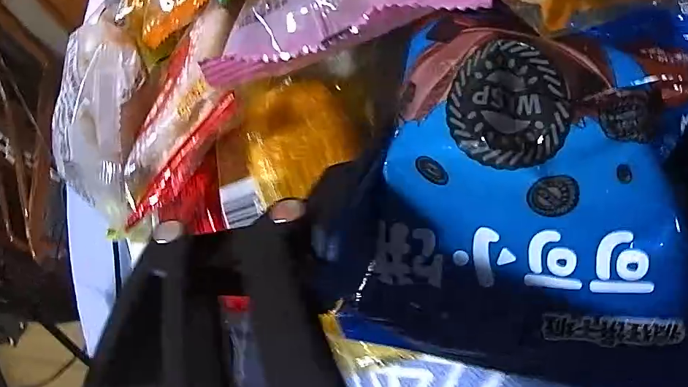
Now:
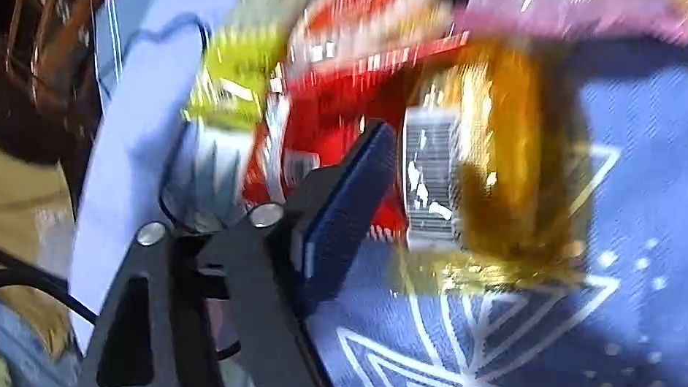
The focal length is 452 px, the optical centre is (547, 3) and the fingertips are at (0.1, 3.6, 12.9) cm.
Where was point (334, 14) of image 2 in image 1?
[146, 107]
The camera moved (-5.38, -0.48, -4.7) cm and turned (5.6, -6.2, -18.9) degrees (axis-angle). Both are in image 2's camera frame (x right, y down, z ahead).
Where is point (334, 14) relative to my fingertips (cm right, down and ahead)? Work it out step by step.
Same point in image 1: (146, 107)
Lens distortion: too large to triangulate
Estimated depth: about 17.1 cm
Right of the camera: about -8.7 cm
Down from the camera: about 0.5 cm
Offset = (right, down, depth) - fingertips = (-8.7, 0.5, 17.1) - (0.1, 3.6, 12.9) = (-8.8, -3.1, 4.2) cm
Is that point where the fingertips would close? no
